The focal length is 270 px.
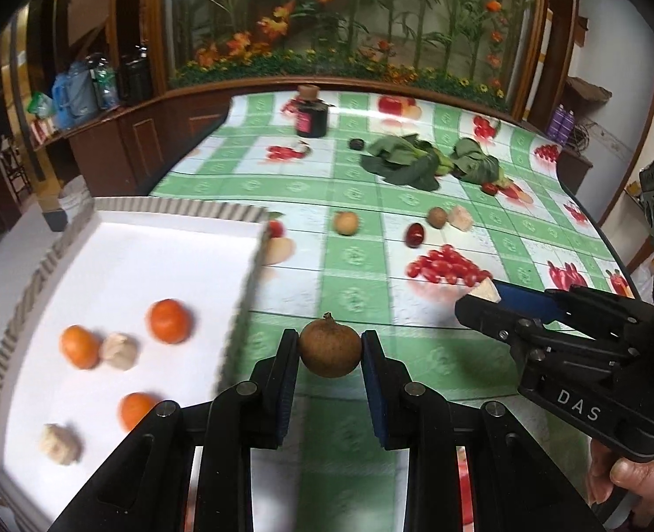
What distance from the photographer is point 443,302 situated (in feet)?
0.713

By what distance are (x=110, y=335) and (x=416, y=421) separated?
0.665 feet

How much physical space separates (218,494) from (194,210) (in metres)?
0.241

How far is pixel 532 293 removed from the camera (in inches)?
5.23

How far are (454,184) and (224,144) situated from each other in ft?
1.244

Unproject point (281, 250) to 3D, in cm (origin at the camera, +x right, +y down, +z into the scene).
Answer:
(-4.2, -1.5, 24.8)

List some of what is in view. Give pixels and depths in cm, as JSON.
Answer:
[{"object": "brown round fruit", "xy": [330, 351], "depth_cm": 10.8}, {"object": "white tray", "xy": [125, 269], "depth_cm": 20.7}]

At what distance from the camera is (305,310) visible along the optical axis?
206 mm

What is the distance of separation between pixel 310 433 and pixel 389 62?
135.1 centimetres

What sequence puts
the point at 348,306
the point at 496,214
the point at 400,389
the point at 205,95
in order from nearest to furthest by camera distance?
the point at 400,389 → the point at 348,306 → the point at 496,214 → the point at 205,95

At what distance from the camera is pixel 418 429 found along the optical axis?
0.201 ft

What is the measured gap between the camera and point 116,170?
104.3cm

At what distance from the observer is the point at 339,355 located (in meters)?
0.109

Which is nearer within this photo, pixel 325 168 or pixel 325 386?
pixel 325 386

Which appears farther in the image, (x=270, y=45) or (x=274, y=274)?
(x=270, y=45)

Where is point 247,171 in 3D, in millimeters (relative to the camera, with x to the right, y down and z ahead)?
(-108, -130, 345)

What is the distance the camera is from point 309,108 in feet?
1.300

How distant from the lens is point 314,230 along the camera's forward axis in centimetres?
26.8
